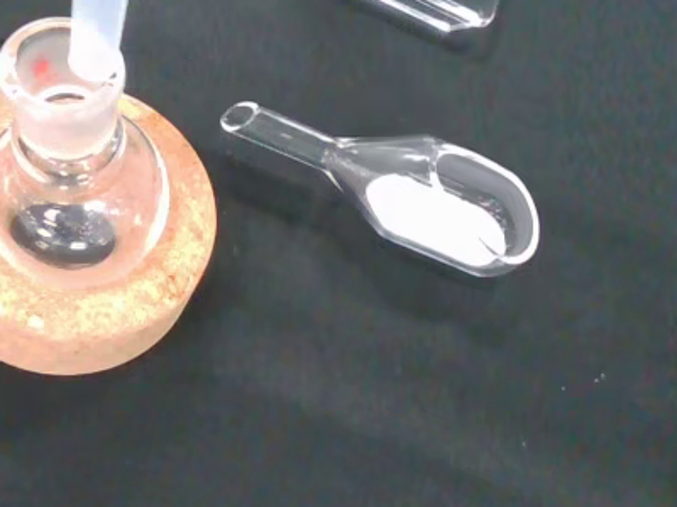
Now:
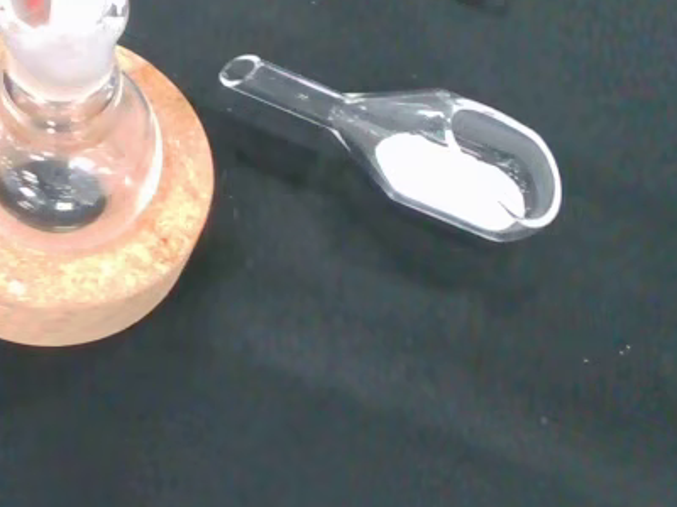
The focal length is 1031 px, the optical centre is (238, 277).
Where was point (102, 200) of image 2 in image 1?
[113, 239]
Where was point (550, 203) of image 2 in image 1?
[529, 241]
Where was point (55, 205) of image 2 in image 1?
[69, 245]
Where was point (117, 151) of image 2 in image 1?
[127, 193]
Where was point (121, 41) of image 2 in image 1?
[127, 93]
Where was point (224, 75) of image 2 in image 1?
[225, 120]
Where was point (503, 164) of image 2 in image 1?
[485, 204]
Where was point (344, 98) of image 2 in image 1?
[336, 143]
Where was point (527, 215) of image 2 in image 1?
[507, 252]
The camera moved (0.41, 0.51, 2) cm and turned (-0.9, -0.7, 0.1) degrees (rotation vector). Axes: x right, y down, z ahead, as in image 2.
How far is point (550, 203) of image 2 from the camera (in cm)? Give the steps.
Same point in image 1: (529, 241)
Lens distortion: small
Corrected for the turn = (529, 241) rotated by (0.9, 0.7, -0.1) degrees = (543, 224)
Shift in y = 224 - 203 = 21 px
Pixels from centre = 224 - 277 = -53 px
Depth = (focal length * move down - pixels from centre * move ahead) / shift = (1031 * 0.51 - (-53) * 2) / 21 = (525.81 - (-106)) / 21 = 631.81 / 21 = 30.1 cm
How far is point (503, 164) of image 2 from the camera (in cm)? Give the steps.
Same point in image 1: (485, 204)
Lens distortion: small
Corrected for the turn = (485, 204) rotated by (0.9, 0.7, -0.1) degrees = (499, 187)
Shift in y = 187 - 164 = 23 px
Pixels from centre = 187 - 277 = -90 px
Depth = (focal length * move down - pixels from centre * move ahead) / shift = (1031 * 0.51 - (-90) * 2) / 23 = (525.81 - (-180)) / 23 = 705.81 / 23 = 30.7 cm
